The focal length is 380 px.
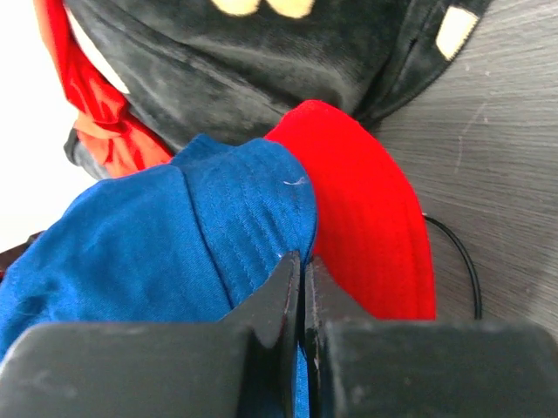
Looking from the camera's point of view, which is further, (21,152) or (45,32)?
(21,152)

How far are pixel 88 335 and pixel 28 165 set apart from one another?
2.756 ft

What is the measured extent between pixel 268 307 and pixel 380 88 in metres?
0.303

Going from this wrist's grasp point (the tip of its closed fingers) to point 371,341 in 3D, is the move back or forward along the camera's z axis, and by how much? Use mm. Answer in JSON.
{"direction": "back", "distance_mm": 116}

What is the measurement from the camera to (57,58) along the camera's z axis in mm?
353

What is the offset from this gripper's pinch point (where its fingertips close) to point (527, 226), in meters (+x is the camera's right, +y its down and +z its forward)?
(0.147, -0.009, 0.075)

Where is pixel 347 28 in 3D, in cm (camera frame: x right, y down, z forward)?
(5.7, -14.8, 30.6)

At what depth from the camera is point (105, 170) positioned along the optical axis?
0.597 metres

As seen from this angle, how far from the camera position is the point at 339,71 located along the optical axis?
1.029ft

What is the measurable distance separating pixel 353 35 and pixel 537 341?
0.319 m

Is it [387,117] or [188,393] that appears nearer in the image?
[188,393]

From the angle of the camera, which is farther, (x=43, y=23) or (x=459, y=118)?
(x=43, y=23)

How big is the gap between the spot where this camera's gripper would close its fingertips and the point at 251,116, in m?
0.236

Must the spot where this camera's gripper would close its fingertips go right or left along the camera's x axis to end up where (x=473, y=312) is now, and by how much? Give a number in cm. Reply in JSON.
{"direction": "right", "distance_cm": 12.8}

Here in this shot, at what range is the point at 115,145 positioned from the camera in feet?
1.575

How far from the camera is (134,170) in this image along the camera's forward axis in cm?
48.2

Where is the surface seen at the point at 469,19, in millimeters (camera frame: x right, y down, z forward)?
(143, -142, 271)

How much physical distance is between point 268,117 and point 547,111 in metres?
0.225

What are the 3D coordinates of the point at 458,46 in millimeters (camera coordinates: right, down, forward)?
(140, -127, 283)

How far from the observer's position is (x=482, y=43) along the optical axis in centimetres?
27.0

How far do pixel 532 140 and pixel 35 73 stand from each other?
0.793m

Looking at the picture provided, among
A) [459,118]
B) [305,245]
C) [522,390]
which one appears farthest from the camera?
[459,118]

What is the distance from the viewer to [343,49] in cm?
30.7

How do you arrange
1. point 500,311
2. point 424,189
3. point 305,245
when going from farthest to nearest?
point 424,189, point 500,311, point 305,245

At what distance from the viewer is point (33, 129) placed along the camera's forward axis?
2.392 ft

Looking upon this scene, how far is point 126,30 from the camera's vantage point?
29.8cm

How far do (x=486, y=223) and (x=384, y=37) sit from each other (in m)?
0.178
